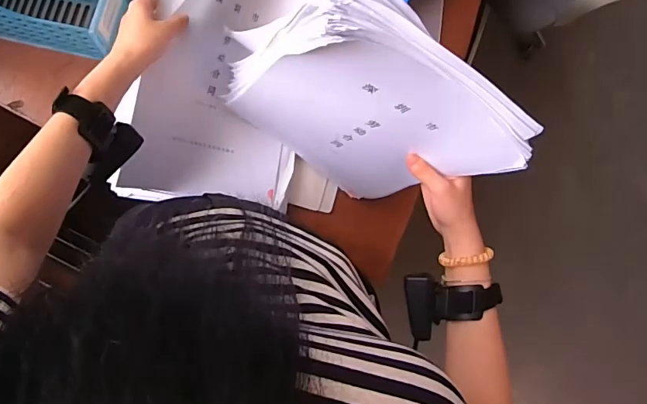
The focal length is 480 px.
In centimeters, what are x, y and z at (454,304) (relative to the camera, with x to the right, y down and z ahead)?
(13.7, 10.9, 47.8)

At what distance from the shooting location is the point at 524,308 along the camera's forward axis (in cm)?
162.1

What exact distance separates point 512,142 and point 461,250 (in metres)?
0.14

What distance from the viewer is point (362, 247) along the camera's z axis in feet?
2.13

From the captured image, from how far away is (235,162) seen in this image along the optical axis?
58.6cm

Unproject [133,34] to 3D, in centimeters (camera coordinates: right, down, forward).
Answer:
(-18.4, -16.1, 41.5)

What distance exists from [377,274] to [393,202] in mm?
105

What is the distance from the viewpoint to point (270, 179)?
1.946 feet

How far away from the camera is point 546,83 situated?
64.49 inches

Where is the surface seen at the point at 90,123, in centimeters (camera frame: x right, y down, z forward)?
(-20.2, -6.5, 37.4)

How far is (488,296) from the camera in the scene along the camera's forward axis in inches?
18.02

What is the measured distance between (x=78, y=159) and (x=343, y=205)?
36.1cm

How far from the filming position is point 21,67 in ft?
1.80

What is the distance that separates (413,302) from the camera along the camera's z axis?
49.4 centimetres

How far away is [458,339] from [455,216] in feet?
0.42

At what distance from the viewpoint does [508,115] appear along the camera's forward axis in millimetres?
357
